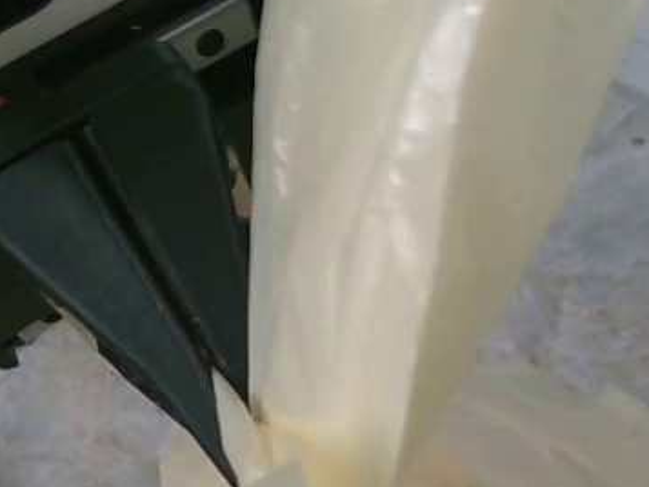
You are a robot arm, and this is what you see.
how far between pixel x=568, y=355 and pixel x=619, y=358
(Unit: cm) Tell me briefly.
My estimate is 3.4 centimetres.

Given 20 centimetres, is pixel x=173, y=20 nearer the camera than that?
Yes.

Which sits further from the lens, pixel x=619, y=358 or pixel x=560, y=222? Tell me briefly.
Pixel x=560, y=222 is the more distant one.

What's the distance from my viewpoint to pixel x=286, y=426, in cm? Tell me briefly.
About 8.8 centimetres from the camera.

